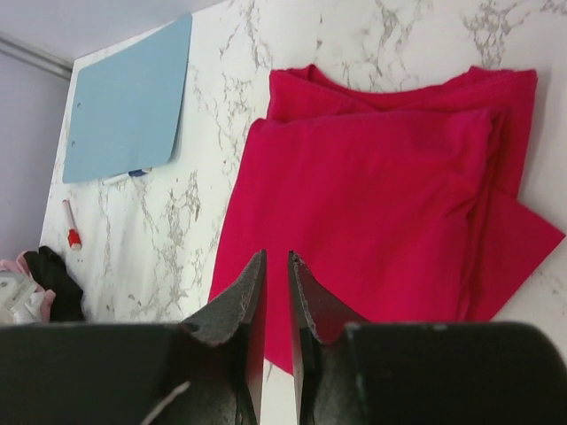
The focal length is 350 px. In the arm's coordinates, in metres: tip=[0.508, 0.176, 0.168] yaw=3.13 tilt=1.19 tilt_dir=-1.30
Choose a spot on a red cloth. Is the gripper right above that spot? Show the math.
Red cloth: pixel (391, 188)
Going straight down, the gripper lands at: (375, 274)
Gap right in the picture ≈ 0.019 m
Gap up in the picture ≈ 0.058 m
Picture right, in the arm's axes = (cos(yaw), sin(yaw)) = (cos(3.13), sin(3.13)) = (-1.000, 0.012)
Picture up, in the arm's axes = (-sin(yaw), cos(yaw)) = (-0.012, -1.000)
Move = gap right × picture right + gap up × picture up = 0.019 × (-1.000, 0.012) + 0.058 × (-0.012, -1.000) = (-0.020, -0.058) m
New position = tip + move = (0.508, 0.176) + (-0.020, -0.058) = (0.488, 0.118) m
Length of the move = √((-0.020)² + (-0.058)²) = 0.061 m
Lined up (within 0.02 m)? 0.061 ≥ 0.02, so no
